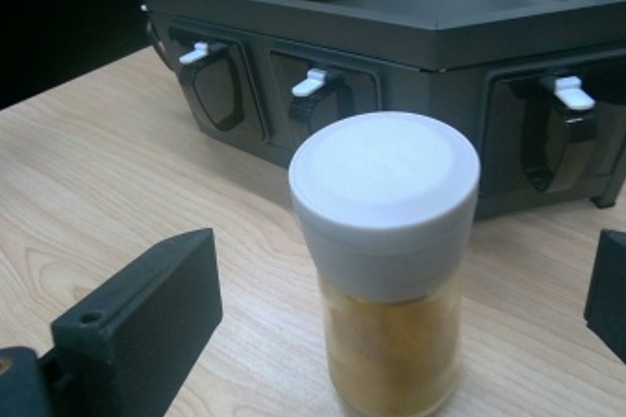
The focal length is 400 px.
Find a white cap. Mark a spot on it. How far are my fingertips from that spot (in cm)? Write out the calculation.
Where the fingertips would meet: pixel (398, 240), depth ≈ 11.2 cm
White cap: pixel (384, 167), depth ≈ 12.4 cm
Ahead = object depth − fingertip depth = 12.4 − 11.2 = 1.2 cm
Right of the fingertips ≈ -0.3 cm
Down from the fingertips ≈ -2.2 cm
Total distance = √(ahead² + right² + down²) = √(1.2² + (-0.3)² + (-2.2)²) = 2.5 cm
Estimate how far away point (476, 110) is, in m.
0.220
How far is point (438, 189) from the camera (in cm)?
11.5
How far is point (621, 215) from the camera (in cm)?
28.7
